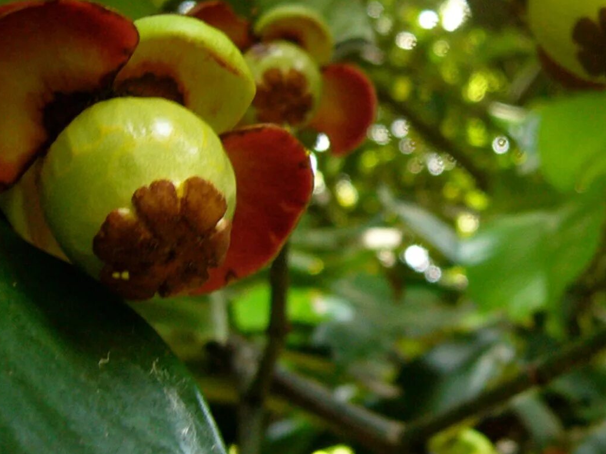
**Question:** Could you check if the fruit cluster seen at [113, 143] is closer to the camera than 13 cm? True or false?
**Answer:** False

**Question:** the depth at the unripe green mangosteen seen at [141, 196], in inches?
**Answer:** 7.5 in

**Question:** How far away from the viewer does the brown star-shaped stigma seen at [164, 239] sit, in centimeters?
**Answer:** 18.9 cm

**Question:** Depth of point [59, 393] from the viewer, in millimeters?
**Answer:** 182 mm

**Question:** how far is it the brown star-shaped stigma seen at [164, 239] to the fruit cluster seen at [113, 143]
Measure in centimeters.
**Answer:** 1.5 cm

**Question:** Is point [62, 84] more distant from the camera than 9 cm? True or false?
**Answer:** True

